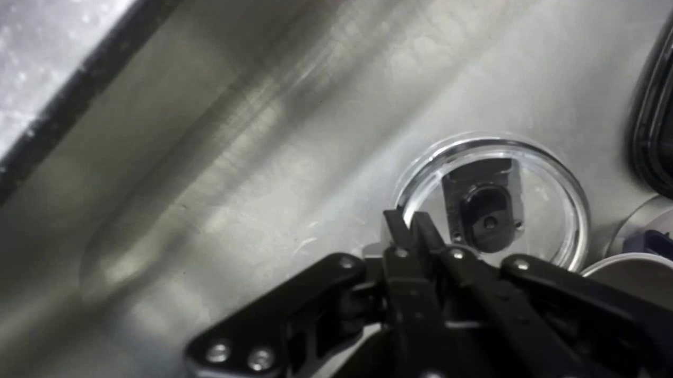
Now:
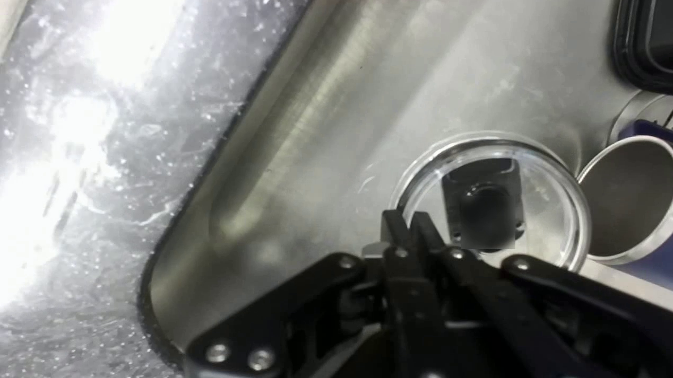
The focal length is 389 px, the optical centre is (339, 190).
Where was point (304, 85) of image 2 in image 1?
[244, 108]
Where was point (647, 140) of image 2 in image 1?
[661, 262]
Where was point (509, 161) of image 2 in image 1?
moved
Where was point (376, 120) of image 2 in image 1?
[327, 169]
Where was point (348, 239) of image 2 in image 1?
hidden
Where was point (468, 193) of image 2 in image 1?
moved
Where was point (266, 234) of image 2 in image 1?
[163, 285]
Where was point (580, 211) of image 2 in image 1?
moved
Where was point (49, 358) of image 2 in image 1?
out of view
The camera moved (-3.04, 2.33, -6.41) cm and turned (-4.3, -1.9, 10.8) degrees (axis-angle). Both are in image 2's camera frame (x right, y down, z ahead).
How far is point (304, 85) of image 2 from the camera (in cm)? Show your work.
Same point in image 1: (244, 108)
Lens distortion: small
Without the rotation = (244, 108) rotated by (4.3, 1.9, -10.8) degrees = (239, 96)
Disparity in x = 239 - 304 = -65 px
Pixels from centre = 239 - 339 = -100 px
Depth = (focal length * move right - pixels from centre * move ahead) / disparity = (389 * (-3.04) - (-100) * (-6.41)) / (-65) = (-1182.56 - 641) / (-65) = -1823.56 / (-65) = 28.1 cm
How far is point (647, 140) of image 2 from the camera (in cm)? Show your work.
Same point in image 1: (661, 262)
Lens distortion: small
Without the rotation = (661, 262) rotated by (4.3, 1.9, -10.8) degrees = (687, 170)
Disparity in x = 687 - 647 = 40 px
Pixels from centre = 687 - 339 = 348 px
Depth = (focal length * move right - pixels from centre * move ahead) / disparity = (389 * (-3.04) - 348 * (-6.41)) / 40 = (-1182.56 - (-2230.68)) / 40 = 1048.12 / 40 = 26.2 cm
